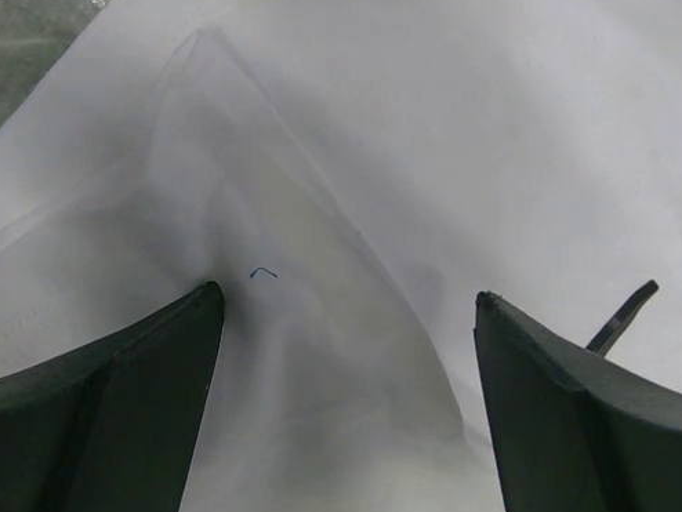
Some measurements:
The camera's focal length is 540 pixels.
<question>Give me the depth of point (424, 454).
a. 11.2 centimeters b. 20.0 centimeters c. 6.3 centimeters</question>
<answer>b</answer>
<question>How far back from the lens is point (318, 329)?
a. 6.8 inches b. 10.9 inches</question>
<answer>a</answer>
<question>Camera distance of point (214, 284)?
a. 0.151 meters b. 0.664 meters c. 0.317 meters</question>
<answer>a</answer>
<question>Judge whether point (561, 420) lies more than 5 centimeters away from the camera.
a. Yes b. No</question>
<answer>a</answer>
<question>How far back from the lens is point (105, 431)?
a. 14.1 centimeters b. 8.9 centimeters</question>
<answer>b</answer>
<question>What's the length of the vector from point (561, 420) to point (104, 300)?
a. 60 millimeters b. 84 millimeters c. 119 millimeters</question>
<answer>c</answer>
